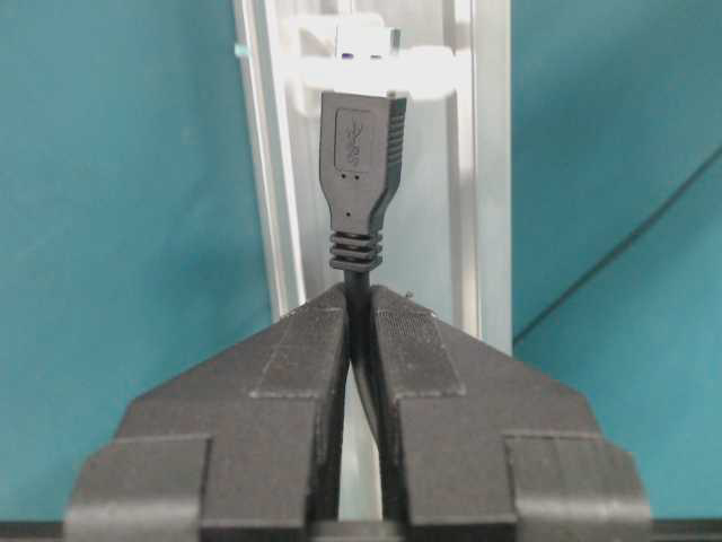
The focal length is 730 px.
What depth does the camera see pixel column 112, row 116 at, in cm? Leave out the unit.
17.1

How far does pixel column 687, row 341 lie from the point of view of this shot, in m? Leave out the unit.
0.267

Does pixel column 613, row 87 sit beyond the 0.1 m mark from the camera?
Yes.

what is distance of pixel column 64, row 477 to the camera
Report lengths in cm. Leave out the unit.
19.5

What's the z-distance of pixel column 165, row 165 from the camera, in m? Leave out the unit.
0.179

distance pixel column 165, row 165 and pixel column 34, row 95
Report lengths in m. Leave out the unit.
0.032

